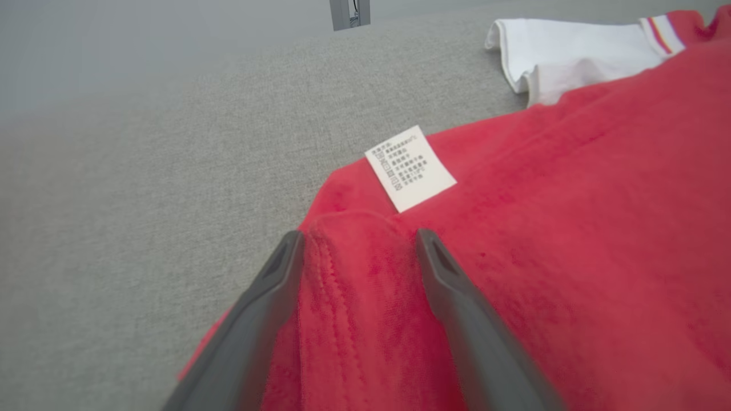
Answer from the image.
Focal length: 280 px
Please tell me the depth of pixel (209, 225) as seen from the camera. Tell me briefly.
Relative to the camera, pixel (209, 225) sits at a depth of 11.8 cm.
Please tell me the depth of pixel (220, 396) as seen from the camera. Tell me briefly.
Relative to the camera, pixel (220, 396) sits at a depth of 5.3 cm.
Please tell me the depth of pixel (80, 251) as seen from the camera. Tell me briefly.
Relative to the camera, pixel (80, 251) sits at a depth of 11.7 cm.
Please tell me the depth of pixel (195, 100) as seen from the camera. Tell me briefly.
Relative to the camera, pixel (195, 100) sits at a depth of 18.4 cm.
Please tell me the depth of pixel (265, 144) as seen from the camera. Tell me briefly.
Relative to the camera, pixel (265, 144) sits at a depth of 14.5 cm.
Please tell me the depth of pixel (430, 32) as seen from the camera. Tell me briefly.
Relative to the camera, pixel (430, 32) sits at a depth of 21.9 cm.
